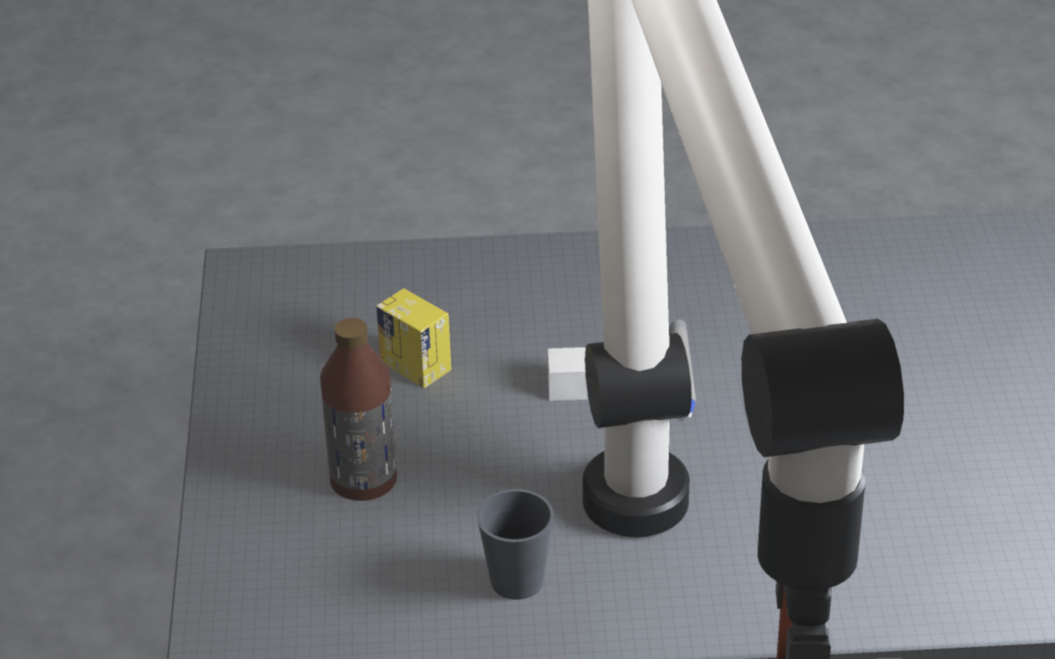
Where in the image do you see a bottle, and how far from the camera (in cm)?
(358, 416), 213.9 cm

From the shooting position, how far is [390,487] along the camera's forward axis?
7.265 ft

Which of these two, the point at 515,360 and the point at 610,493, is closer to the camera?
the point at 610,493

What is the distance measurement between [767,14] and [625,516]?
2249 millimetres

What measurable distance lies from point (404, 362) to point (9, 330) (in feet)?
4.490

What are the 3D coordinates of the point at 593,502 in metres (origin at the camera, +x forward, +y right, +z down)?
(2.154, 0.062, 0.163)

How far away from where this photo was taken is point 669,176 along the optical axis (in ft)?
12.544

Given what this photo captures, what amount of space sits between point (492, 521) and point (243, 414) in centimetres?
34.3

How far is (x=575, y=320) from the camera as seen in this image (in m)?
2.419

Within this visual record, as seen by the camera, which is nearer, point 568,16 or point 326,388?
point 326,388

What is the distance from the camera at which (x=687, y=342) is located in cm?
236.7

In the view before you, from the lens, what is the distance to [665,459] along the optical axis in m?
2.143

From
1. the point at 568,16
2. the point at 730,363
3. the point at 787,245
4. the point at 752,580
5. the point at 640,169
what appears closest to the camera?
the point at 787,245

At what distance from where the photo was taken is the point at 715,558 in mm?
2136

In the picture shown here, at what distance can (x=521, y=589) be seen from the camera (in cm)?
208.7

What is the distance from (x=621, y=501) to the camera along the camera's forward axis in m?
2.148

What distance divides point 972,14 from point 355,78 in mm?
1138

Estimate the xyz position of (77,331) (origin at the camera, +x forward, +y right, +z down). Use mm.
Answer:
(3525, -692, 3)

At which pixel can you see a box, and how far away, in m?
(414,338), 2.304 m
